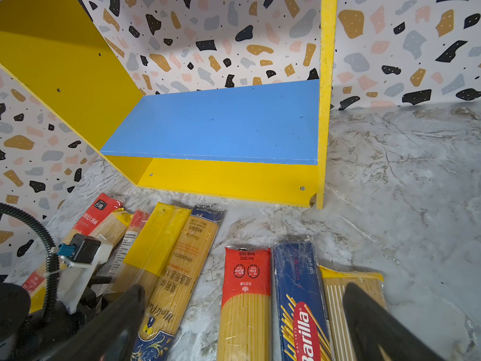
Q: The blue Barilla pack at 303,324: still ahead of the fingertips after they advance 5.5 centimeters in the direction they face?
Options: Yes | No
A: Yes
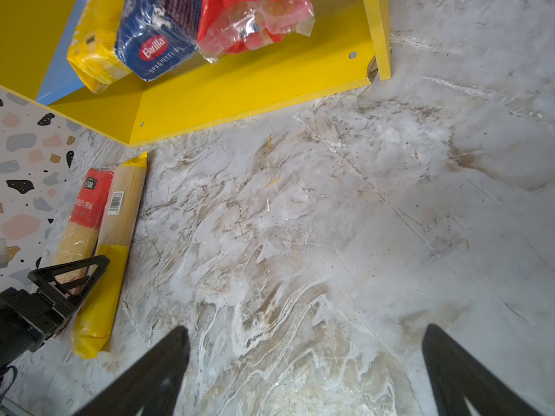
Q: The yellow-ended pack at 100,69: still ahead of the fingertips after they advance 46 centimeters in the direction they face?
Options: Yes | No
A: No
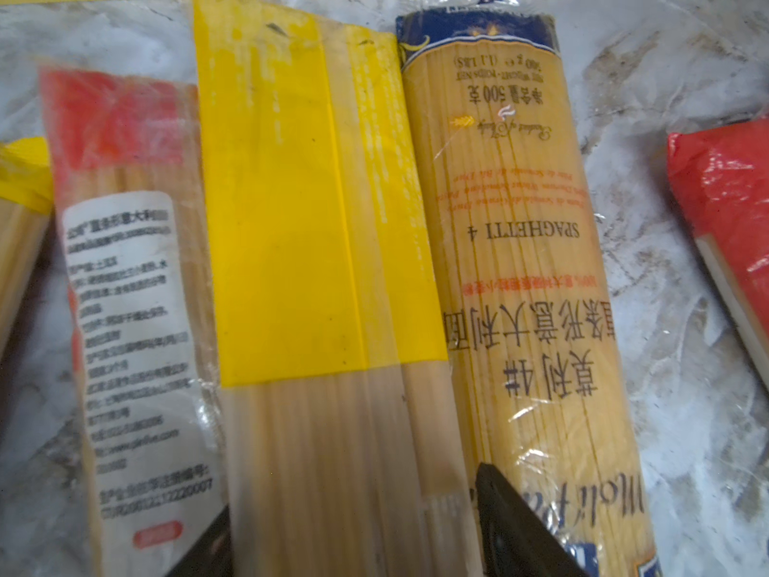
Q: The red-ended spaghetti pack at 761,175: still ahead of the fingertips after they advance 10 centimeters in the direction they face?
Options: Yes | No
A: No
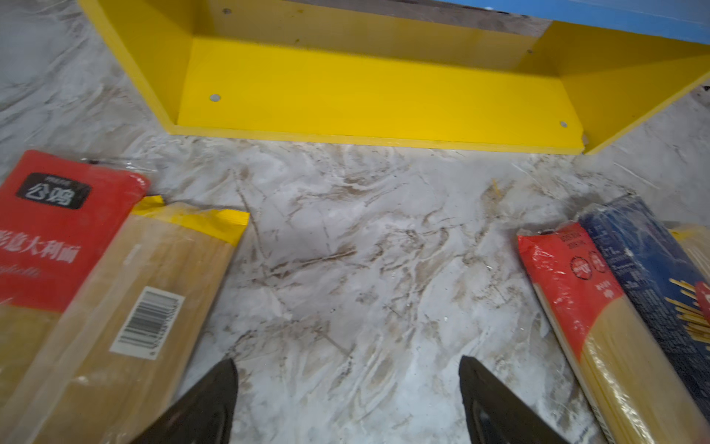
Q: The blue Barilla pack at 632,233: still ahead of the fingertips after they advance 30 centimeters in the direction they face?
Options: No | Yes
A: No
